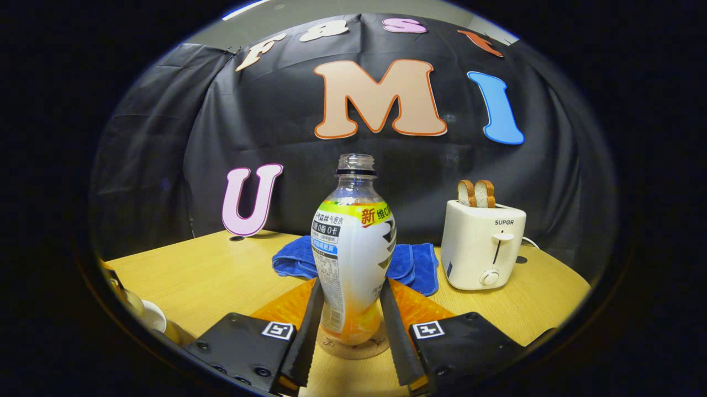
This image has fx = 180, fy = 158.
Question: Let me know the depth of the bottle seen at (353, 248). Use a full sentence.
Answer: From the lens, the bottle seen at (353, 248) is about 92 millimetres away.

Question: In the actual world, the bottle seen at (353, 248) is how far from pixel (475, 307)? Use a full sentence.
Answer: Measured point to point, the bottle seen at (353, 248) and pixel (475, 307) are 266 millimetres apart.

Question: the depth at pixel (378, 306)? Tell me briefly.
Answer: Pixel (378, 306) is at a depth of 121 millimetres.

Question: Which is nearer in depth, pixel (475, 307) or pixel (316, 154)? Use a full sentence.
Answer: Between pixel (316, 154) and pixel (475, 307), the nearer to the camera turns out to be pixel (475, 307).

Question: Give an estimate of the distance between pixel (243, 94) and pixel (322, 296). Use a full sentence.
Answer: In the real scene, pixel (243, 94) and pixel (322, 296) are separated by 906 millimetres, point to point.

